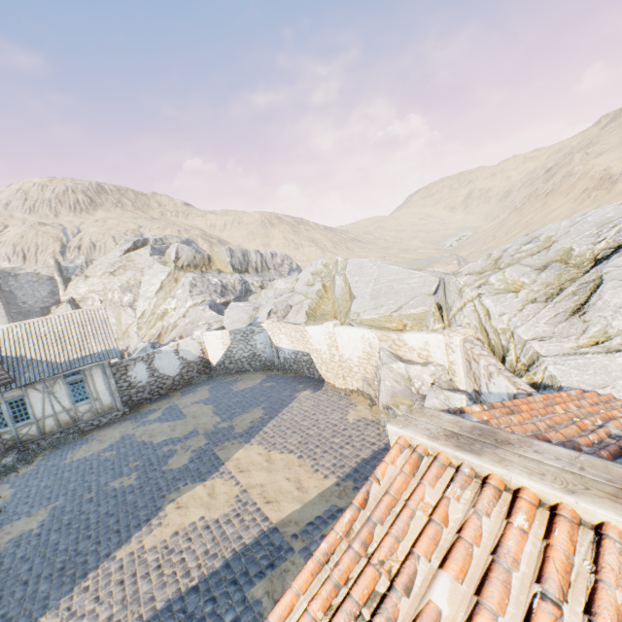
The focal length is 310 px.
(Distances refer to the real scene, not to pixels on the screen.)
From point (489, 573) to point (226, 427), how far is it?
44.0 feet

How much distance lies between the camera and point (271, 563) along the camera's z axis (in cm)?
678

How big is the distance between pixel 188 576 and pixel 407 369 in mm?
8271

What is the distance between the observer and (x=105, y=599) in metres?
6.79

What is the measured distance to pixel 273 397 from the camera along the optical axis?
15750mm

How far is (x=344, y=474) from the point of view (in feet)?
29.7

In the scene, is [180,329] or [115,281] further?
[115,281]

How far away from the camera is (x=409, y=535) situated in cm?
203

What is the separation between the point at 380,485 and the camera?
2428 mm

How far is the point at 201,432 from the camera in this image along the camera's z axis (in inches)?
537

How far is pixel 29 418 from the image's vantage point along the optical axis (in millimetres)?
15711

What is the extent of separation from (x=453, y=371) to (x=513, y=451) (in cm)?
831

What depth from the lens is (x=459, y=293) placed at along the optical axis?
37.0ft

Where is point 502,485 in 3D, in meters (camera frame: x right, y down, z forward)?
(1.23, 1.12, 2.00)

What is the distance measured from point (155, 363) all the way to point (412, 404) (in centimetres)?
1604

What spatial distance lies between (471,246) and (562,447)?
81892 millimetres

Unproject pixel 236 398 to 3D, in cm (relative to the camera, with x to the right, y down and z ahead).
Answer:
(-399, 472, 1670)

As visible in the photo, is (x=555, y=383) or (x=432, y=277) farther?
(x=432, y=277)

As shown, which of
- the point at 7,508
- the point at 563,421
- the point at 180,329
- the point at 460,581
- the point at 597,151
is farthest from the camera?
the point at 597,151

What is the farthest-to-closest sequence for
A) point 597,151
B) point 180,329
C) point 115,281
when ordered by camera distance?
point 597,151
point 115,281
point 180,329

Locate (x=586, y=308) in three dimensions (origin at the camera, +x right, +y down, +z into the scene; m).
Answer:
(6.91, -0.06, 7.80)

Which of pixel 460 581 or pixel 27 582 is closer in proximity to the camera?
pixel 460 581

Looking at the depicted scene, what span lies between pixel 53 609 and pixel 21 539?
3910 millimetres
